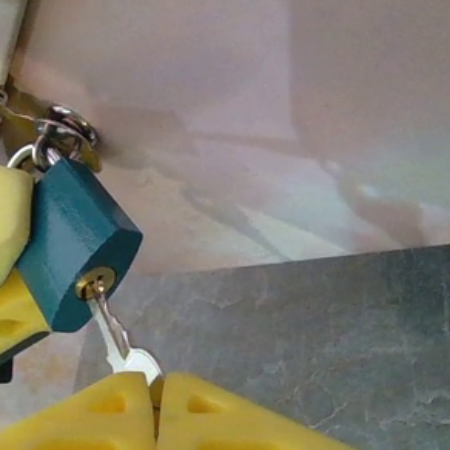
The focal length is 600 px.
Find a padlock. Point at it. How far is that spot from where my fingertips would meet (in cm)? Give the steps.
Where the fingertips would meet: at (164, 404), depth ≈ 9.3 cm
Padlock: at (85, 241), depth ≈ 10.9 cm
Ahead = object depth - fingertip depth = 10.9 - 9.3 = 1.6 cm
Right of the fingertips ≈ -1.4 cm
Down from the fingertips ≈ -2.4 cm
Straight-line distance = √(ahead² + right² + down²) = √(1.6² + (-1.4)² + (-2.4)²) = 3.2 cm
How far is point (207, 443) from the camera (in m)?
0.071
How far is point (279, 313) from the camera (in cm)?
26.4
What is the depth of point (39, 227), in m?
0.117
